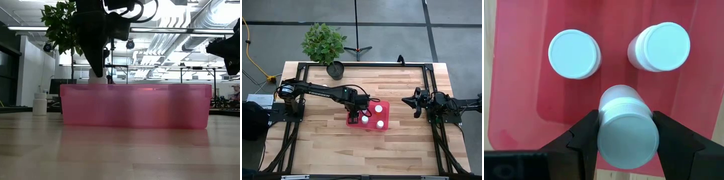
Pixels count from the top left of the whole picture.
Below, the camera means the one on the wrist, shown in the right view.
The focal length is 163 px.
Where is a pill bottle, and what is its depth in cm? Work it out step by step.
Location: (627, 131)
Opposite edges: (599, 127), (656, 127)
Span in the image = 656 − 599 = 57 px
Physical span ≈ 3.3 cm
Distance from the camera = focal length × physical span ÷ span in the image = 163 × 3.3 ÷ 57 = 9.4 cm
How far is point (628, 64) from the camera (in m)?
0.19
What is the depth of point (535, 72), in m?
0.18
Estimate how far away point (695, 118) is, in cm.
19.8
